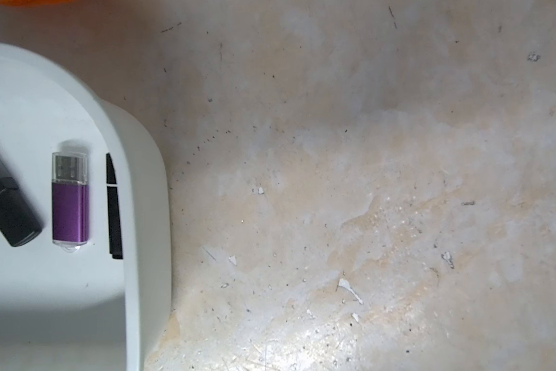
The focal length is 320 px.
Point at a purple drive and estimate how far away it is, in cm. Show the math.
Position in the image: (70, 164)
Endpoints: (70, 152), (70, 251)
Size in pixels = 251 - 152 = 99 px
Real size ≈ 5.4 cm
Depth = focal length * real size / size in pixels = 320 * 5.4 / 99 = 17.5 cm
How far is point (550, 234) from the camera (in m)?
0.202
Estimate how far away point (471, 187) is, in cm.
19.6
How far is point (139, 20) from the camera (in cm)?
17.8
